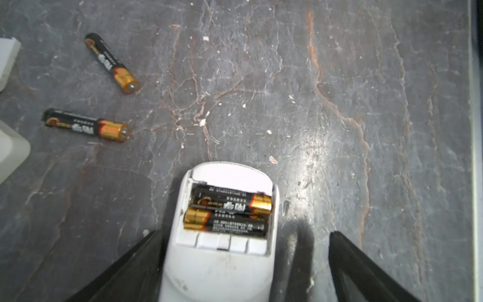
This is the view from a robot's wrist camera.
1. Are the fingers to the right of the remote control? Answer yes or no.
yes
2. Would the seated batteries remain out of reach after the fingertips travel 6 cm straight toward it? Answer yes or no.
no
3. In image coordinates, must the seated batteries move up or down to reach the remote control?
down
